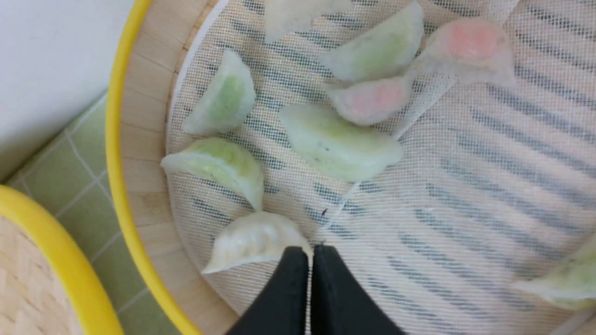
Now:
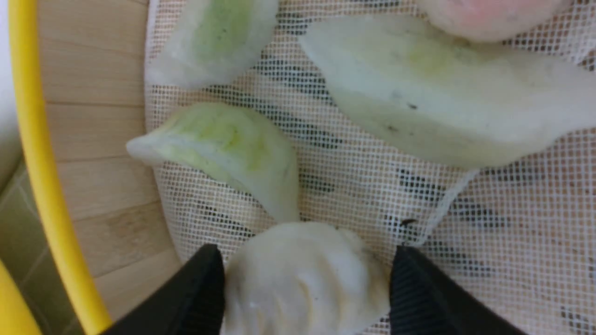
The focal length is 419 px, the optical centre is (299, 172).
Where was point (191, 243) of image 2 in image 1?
[188, 221]
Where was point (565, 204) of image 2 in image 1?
[392, 205]
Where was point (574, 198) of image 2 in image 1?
[396, 202]
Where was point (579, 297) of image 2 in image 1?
[396, 249]
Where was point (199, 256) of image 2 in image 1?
on the gripper
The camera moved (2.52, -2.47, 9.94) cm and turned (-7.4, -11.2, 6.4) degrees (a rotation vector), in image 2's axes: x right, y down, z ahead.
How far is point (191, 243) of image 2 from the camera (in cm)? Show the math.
In image 1: (188, 221)
Lens distortion: small
With the camera's turn undone = (188, 221) rotated by (7.4, 11.2, -6.4) degrees = (276, 173)
Disparity in x = 276 - 191 = 85 px
Pixels from centre = 276 - 299 = -23 px
Depth = (focal length × move right - pixels from centre × move ahead) / disparity = (419 × 2.52 - (-23) × 9.94) / 85 = (1055.88 - (-228.62)) / 85 = 1284.5 / 85 = 15.1 cm
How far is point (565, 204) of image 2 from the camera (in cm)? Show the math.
In image 1: (392, 205)
Lens distortion: small
With the camera's turn undone = (392, 205) rotated by (7.4, 11.2, -6.4) degrees = (483, 135)
Disparity in x = 483 - 565 = -82 px
Pixels from centre = 483 - 299 = 184 px
Depth = (focal length × move right - pixels from centre × move ahead) / disparity = (419 × 2.52 - 184 × 9.94) / (-82) = (1055.88 - 1828.96) / (-82) = -773.08 / (-82) = 9.4 cm
